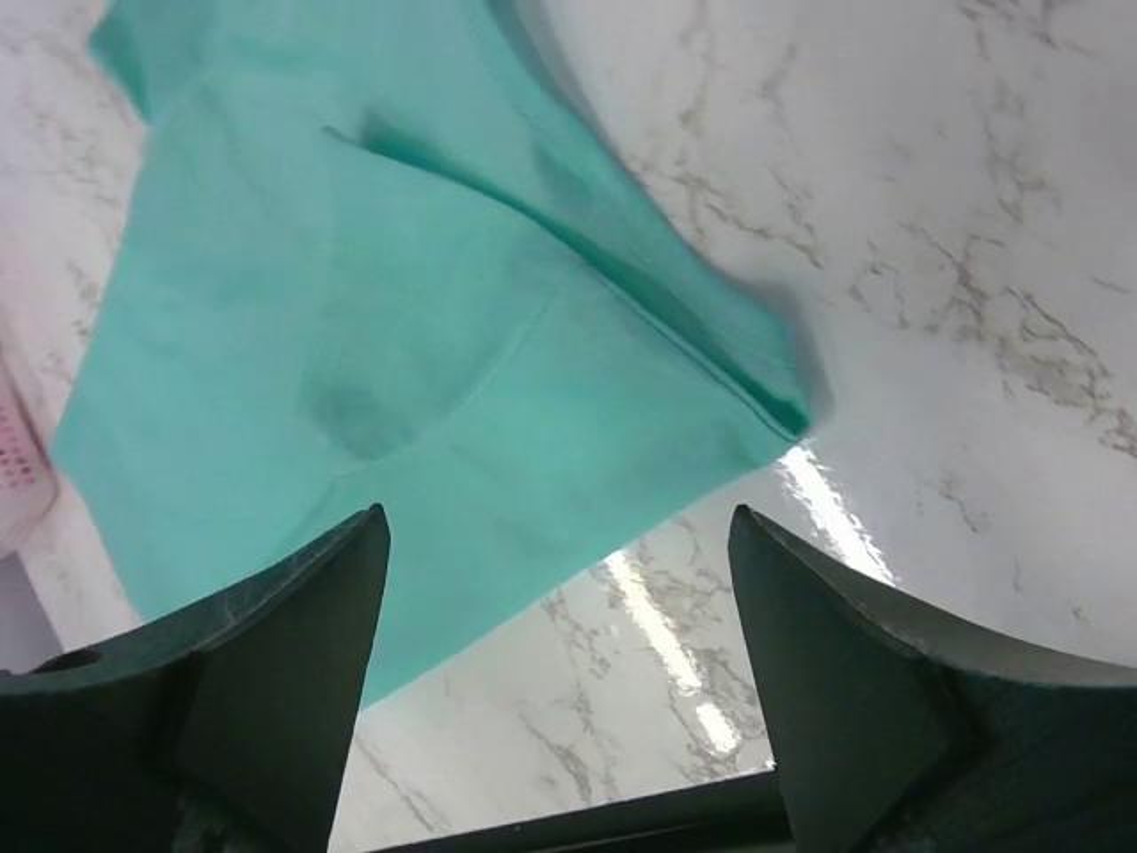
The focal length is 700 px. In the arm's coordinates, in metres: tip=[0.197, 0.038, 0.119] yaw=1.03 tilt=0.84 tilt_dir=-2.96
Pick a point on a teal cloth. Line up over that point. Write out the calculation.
Teal cloth: at (397, 292)
Spot straight below the gripper: (751, 418)
Error right in the picture ≈ -0.171 m
Error up in the picture ≈ 0.035 m
Picture right, in the arm's axes = (cos(yaw), sin(yaw)) = (cos(1.03), sin(1.03)) = (0.515, 0.857)
Picture up, in the arm's axes = (-sin(yaw), cos(yaw)) = (-0.857, 0.515)
Move = error right × picture right + error up × picture up = -0.171 × (0.515, 0.857) + 0.035 × (-0.857, 0.515) = (-0.118, -0.129) m
New position = tip + move = (0.197, 0.038) + (-0.118, -0.129) = (0.079, -0.091) m
Length of the move = √((-0.118)² + (-0.129)²) = 0.175 m
Lined up before the move (within 0.02 m)? 0.175 ≥ 0.02, so no
